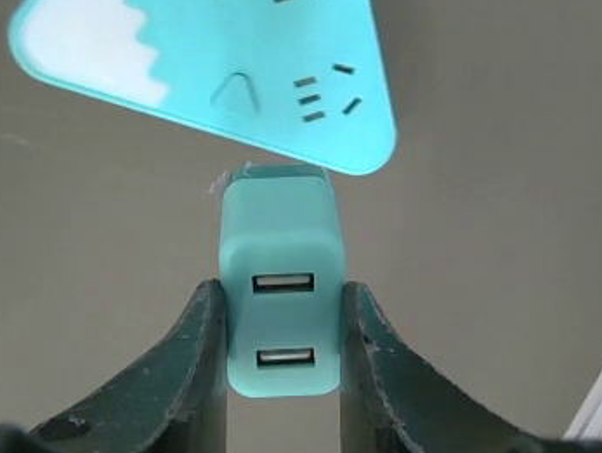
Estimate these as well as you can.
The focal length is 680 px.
Q: Would you say point x=455, y=375 sits under 18 cm away from the camera? Return JSON.
A: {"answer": false}
Q: I want to know how far point x=431, y=386 is from the camera. (in centimetres) Return JSON.
A: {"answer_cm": 9.1}
Q: For point x=347, y=13 and point x=465, y=111, whose distance to the camera is larger? Return JSON.
A: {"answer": "point x=465, y=111"}
Q: Point x=568, y=328 nearer to the lens than point x=207, y=44? Return JSON.
A: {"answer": false}
Q: what depth is point x=33, y=288 at
(in centimetres) Return JSON.
A: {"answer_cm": 29.7}
